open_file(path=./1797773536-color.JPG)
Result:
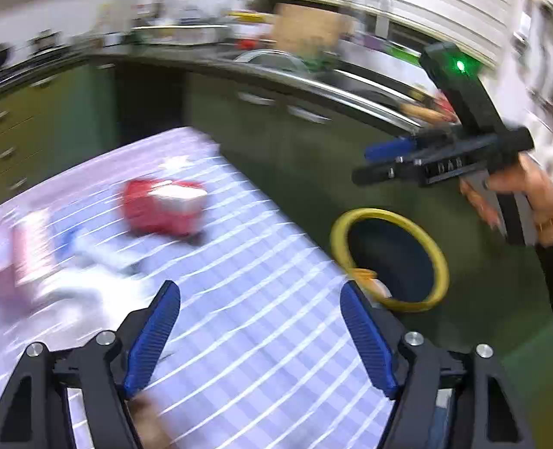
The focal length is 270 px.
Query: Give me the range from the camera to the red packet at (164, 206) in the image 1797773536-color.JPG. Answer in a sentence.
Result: From the lens, the red packet at (164, 206) in the image 1797773536-color.JPG is about 0.282 m away.
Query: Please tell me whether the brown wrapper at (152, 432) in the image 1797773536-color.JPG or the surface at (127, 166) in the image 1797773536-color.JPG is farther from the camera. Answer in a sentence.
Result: Of the brown wrapper at (152, 432) in the image 1797773536-color.JPG and the surface at (127, 166) in the image 1797773536-color.JPG, the more remote from the camera is the surface at (127, 166) in the image 1797773536-color.JPG.
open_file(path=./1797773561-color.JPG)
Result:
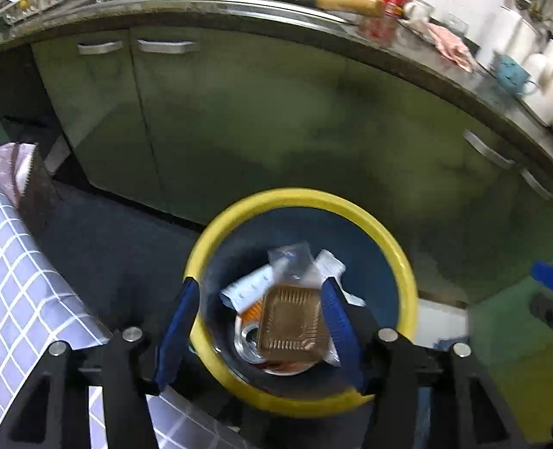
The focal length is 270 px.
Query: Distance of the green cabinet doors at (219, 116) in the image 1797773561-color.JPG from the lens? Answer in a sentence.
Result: The green cabinet doors at (219, 116) in the image 1797773561-color.JPG has a depth from the camera of 0.495 m.
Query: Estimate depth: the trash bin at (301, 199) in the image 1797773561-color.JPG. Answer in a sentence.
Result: The trash bin at (301, 199) in the image 1797773561-color.JPG has a depth from the camera of 0.295 m.
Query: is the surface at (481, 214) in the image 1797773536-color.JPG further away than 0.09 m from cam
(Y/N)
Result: Y
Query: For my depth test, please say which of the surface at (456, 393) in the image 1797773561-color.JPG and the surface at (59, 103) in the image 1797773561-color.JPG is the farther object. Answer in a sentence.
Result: Of the pair the surface at (456, 393) in the image 1797773561-color.JPG and the surface at (59, 103) in the image 1797773561-color.JPG, the one farther out is the surface at (59, 103) in the image 1797773561-color.JPG.
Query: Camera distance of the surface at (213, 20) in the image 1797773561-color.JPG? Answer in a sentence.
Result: Seen from the camera, the surface at (213, 20) in the image 1797773561-color.JPG lies at a depth of 0.320 m.
